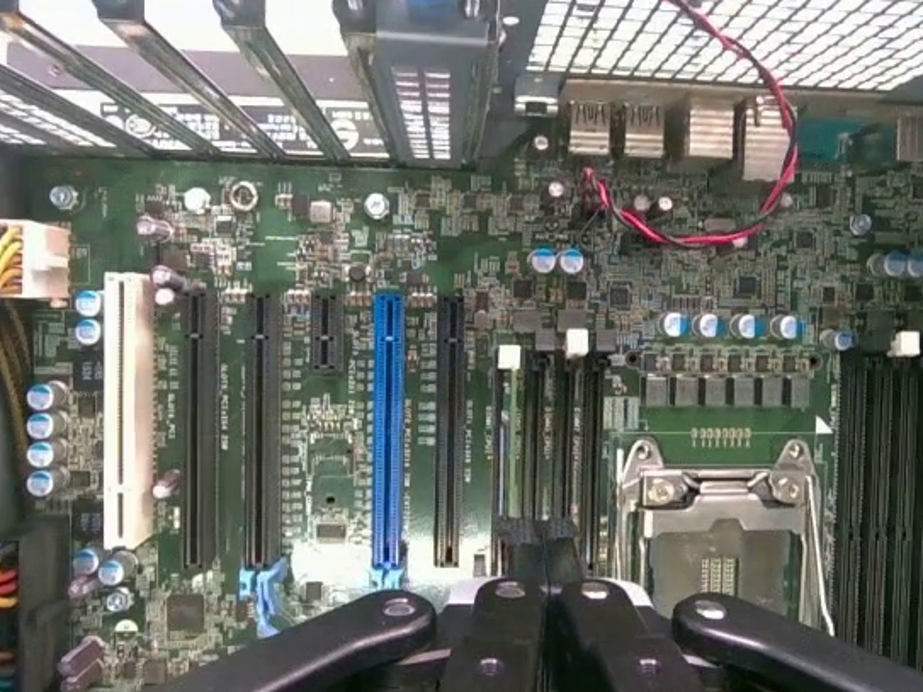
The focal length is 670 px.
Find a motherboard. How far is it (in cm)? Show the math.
Position in the image: (369, 369)
Edges: (47, 431), (836, 417)
Size in the image = √((836 - 47)² + (431 - 417)²) = 789 px
Actual size ≈ 26.6 cm
Depth = focal length × actual size / size in the image = 670 × 26.6 / 789 = 22.6 cm
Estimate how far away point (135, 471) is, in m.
0.207
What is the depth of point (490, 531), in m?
0.230
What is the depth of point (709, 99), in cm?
20.4
